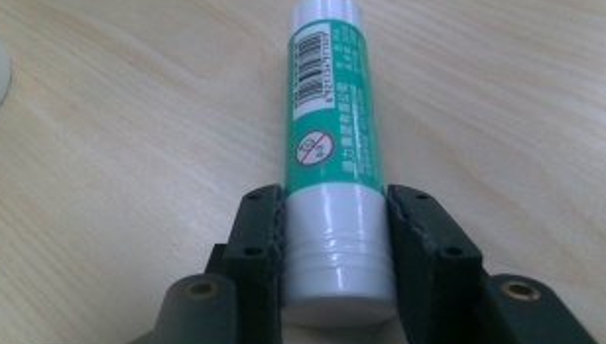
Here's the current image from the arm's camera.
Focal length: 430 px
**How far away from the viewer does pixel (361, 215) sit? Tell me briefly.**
Pixel (361, 215) lies at roughly 3.5 inches from the camera.

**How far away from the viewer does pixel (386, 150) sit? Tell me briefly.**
Pixel (386, 150) lies at roughly 5.2 inches from the camera.

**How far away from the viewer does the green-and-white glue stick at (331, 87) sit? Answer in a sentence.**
The green-and-white glue stick at (331, 87) lies at roughly 4.6 inches from the camera.

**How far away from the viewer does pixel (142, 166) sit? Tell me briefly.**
Pixel (142, 166) lies at roughly 5.1 inches from the camera.

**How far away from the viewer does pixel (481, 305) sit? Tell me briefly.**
Pixel (481, 305) lies at roughly 2.8 inches from the camera.

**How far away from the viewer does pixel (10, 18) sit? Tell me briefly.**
Pixel (10, 18) lies at roughly 6.6 inches from the camera.

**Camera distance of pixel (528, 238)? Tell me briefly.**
The camera is separated from pixel (528, 238) by 4.6 inches.

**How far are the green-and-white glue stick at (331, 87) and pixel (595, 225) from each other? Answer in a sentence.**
In the real scene, the green-and-white glue stick at (331, 87) and pixel (595, 225) are separated by 3.2 inches, point to point.

